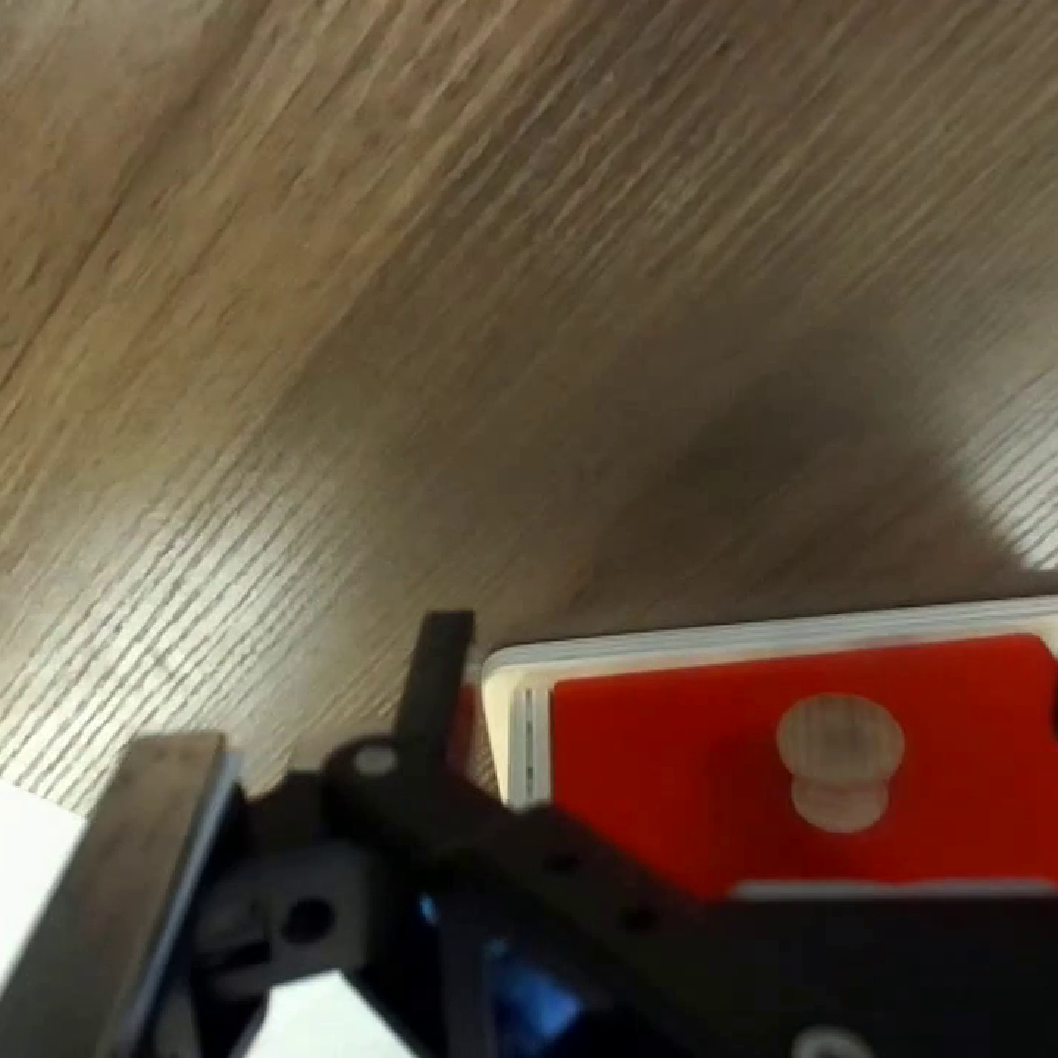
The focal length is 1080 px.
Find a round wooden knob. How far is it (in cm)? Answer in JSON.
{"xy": [842, 736], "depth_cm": 22.3}
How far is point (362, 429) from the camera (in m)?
0.237
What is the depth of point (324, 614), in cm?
26.4
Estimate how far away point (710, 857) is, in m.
0.212
